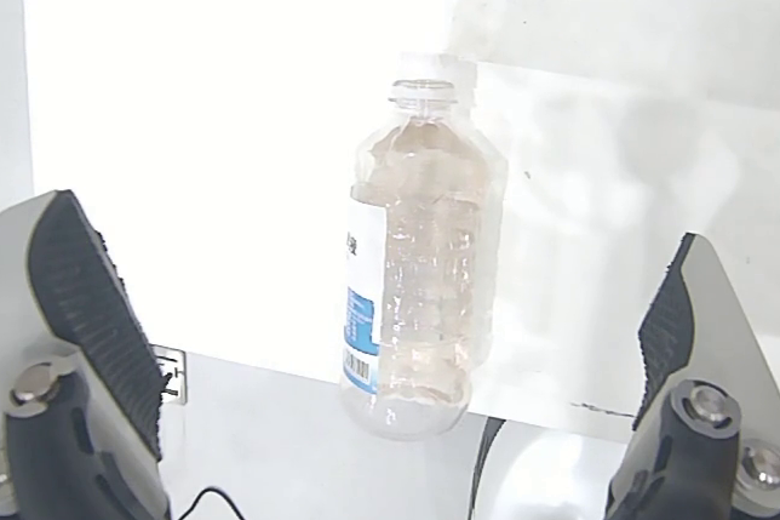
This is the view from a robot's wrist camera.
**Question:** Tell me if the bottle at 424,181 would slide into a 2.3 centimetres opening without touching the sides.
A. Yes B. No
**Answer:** B

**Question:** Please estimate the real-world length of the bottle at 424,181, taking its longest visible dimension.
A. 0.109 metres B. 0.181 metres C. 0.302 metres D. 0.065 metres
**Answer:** B

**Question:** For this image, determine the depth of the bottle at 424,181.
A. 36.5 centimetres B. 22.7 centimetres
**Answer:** B

